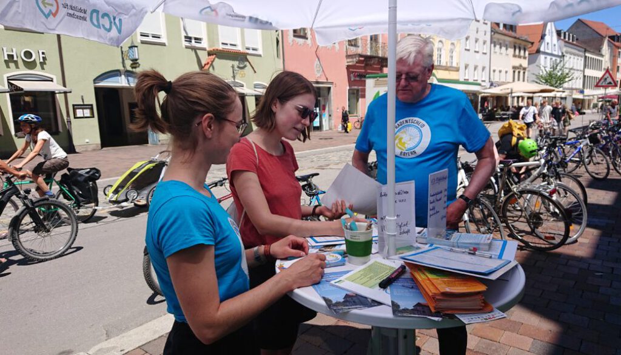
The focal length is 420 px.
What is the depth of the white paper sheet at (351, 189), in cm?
196.2
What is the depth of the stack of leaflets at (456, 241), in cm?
183.0
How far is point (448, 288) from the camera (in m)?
1.296
